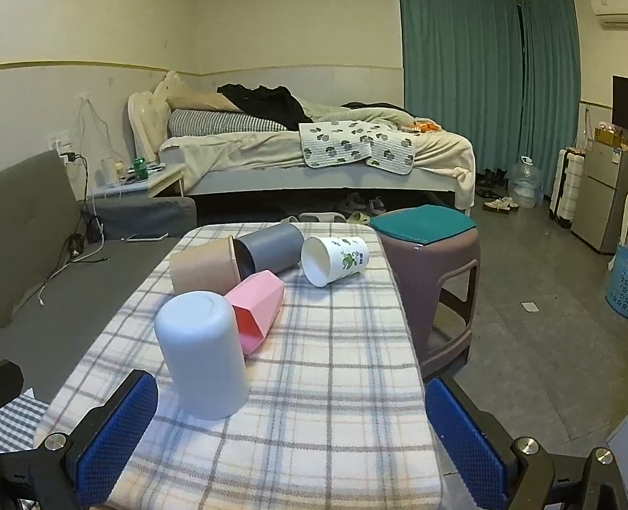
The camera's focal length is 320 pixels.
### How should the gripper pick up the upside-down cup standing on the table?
Close the jaws gently around its sides and lift it straight up, so it isn't crushed or knocked into the other cups.

### At what distance from the camera does the pink cup at column 259, row 309 appear, in m? Roughly is fine. Number only.
0.3

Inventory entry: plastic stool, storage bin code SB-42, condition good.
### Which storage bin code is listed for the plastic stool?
The storage bin code listed for the plastic stool is SB-42.

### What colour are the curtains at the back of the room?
Teal green

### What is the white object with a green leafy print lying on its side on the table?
It is a cup, lying on its side with its open end showing.

